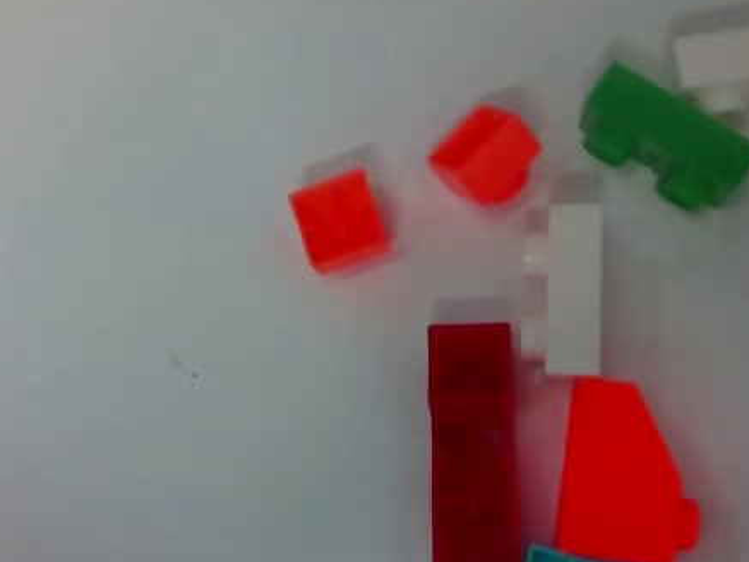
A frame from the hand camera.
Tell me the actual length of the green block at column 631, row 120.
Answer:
3.1 centimeters
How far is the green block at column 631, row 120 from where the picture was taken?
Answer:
19.1 centimeters
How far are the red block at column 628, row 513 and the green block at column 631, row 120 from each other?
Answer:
7.1 centimeters
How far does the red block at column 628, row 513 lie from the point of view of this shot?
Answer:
18.4 centimeters
